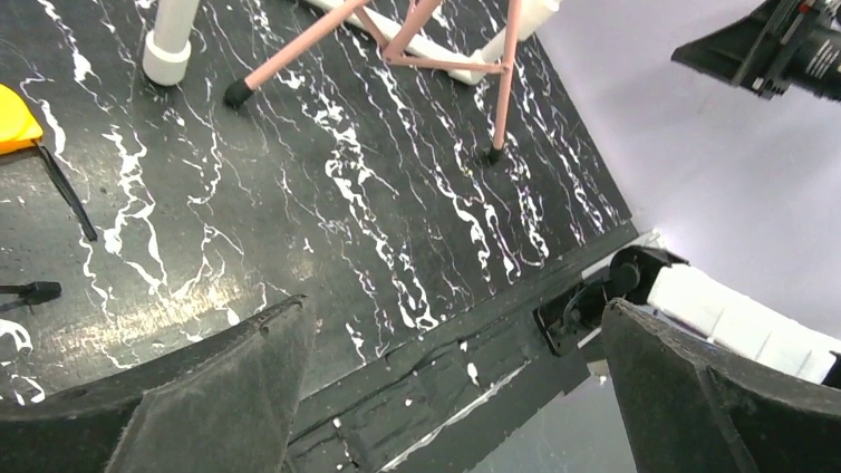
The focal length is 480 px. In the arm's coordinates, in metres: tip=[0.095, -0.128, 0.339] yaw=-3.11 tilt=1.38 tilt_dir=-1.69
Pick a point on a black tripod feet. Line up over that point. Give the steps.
Black tripod feet: pixel (238, 93)
Where the gripper would land: (212, 410)
Error right in the image ≈ -0.045 m (as if seen from straight overhead; perspective puts the point's pixel right of the landing spot)
Error up in the image ≈ 0.295 m
Image right, in the arm's axes = (cos(yaw), sin(yaw)) = (cos(-3.11), sin(-3.11)) = (-1.000, -0.032)
Image up, in the arm's axes = (-sin(yaw), cos(yaw)) = (0.032, -1.000)
Move = error right * image right + error up * image up = -0.045 * (-1.000, -0.032) + 0.295 * (0.032, -1.000) = (0.054, -0.294) m
Target = tip + move = (0.095, -0.128) + (0.054, -0.294) = (0.149, -0.422) m
Distance to move = sqrt(0.054^2 + (-0.294)^2) = 0.299 m
Lined up before the move (within 0.02 m)? 0.299 >= 0.02, so no
